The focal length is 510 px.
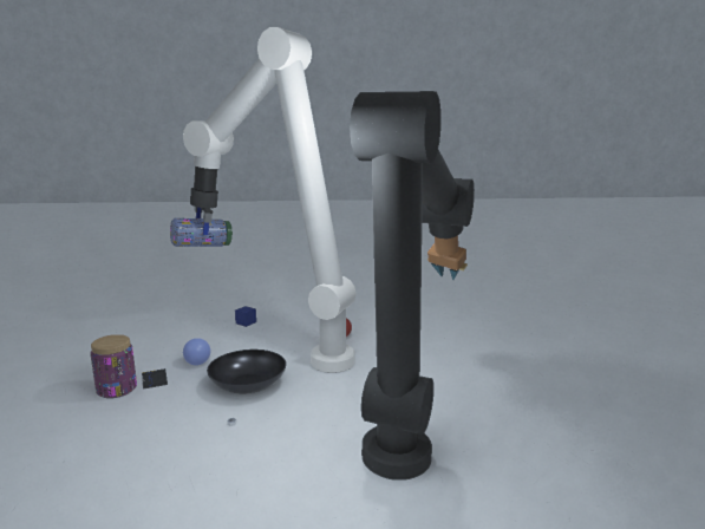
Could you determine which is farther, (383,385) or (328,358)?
(328,358)

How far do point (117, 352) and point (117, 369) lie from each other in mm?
37

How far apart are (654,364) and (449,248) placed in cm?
65.0

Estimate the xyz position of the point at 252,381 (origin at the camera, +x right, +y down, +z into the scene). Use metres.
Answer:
(-0.232, 0.272, 1.176)

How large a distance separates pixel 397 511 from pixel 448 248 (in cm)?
53.9

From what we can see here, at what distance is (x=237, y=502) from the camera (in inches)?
31.82

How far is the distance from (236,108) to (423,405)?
2.598ft

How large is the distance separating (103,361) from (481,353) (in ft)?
2.972

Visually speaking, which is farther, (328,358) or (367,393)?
(328,358)

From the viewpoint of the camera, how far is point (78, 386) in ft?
3.797

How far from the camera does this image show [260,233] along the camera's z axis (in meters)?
2.767

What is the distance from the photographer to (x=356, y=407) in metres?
1.079

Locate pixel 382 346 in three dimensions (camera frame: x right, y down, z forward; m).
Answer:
(0.048, 0.132, 0.818)

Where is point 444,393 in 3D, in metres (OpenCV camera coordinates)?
(0.206, 0.289, 1.139)

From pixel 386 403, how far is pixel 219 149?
2.541 feet

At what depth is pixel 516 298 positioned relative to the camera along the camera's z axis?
176.6 centimetres

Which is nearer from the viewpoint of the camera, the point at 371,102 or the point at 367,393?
the point at 371,102

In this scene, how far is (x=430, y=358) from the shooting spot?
4.297 feet

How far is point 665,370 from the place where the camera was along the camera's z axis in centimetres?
125.6

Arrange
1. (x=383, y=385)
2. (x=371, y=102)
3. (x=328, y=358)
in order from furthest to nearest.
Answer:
(x=328, y=358)
(x=383, y=385)
(x=371, y=102)

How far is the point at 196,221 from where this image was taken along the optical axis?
1.322 meters

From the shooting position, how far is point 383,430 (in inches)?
34.39

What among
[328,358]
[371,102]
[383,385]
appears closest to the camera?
[371,102]
